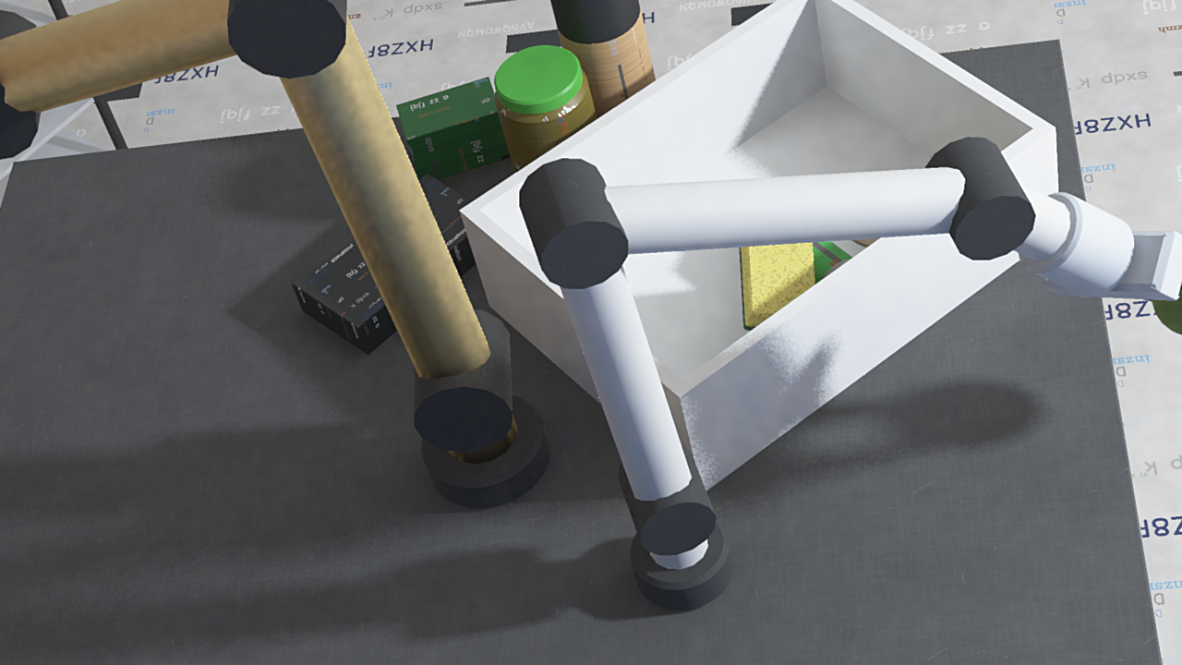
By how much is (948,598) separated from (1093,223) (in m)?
0.312

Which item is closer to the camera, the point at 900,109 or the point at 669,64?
the point at 900,109

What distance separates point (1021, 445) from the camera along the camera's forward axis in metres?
1.809

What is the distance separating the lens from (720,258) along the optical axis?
2.004m

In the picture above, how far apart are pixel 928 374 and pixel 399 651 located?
48.7 cm

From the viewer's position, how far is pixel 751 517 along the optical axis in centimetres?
181.0

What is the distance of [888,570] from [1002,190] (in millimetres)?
348

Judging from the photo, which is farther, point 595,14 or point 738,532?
point 595,14

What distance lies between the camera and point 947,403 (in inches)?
72.91

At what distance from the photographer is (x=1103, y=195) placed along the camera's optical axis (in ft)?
10.240

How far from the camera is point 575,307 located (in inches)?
60.27

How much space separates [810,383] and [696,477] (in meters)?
0.185

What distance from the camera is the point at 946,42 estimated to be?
11.112 ft

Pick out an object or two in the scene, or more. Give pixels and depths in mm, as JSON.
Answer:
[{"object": "box", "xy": [453, 129], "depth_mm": 2105}]

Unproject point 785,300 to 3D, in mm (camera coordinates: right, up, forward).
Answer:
(158, 26, 1859)

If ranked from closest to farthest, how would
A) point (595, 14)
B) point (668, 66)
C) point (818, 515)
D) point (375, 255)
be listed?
point (375, 255) → point (818, 515) → point (595, 14) → point (668, 66)

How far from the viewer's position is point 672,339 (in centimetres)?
195.0

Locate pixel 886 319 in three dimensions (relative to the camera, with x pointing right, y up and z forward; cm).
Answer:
(24.1, 1.1, 186.5)
